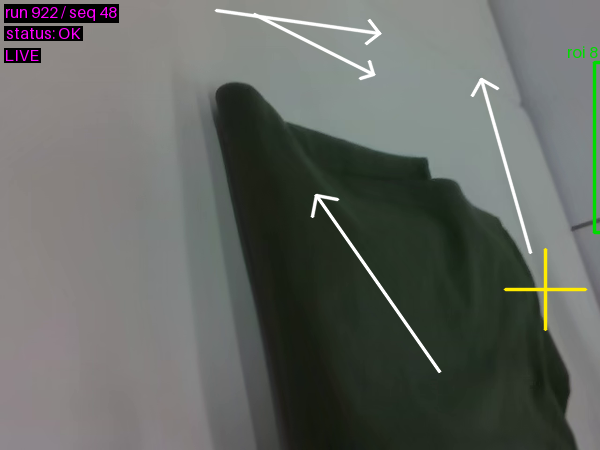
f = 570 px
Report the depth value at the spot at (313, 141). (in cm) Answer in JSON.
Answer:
{"answer_cm": 32.5}
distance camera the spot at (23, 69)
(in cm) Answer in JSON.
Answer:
{"answer_cm": 19.8}
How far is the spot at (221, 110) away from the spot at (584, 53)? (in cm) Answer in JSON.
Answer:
{"answer_cm": 67.2}
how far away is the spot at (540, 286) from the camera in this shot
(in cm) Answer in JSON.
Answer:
{"answer_cm": 57.5}
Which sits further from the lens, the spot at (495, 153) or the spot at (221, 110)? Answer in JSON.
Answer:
{"answer": "spot at (495, 153)"}
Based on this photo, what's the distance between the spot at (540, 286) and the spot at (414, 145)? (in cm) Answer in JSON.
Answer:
{"answer_cm": 23.4}
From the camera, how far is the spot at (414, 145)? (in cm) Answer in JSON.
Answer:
{"answer_cm": 44.6}
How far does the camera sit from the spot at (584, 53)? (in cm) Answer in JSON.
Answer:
{"answer_cm": 76.3}
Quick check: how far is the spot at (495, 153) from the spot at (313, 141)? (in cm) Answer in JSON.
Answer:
{"answer_cm": 35.6}
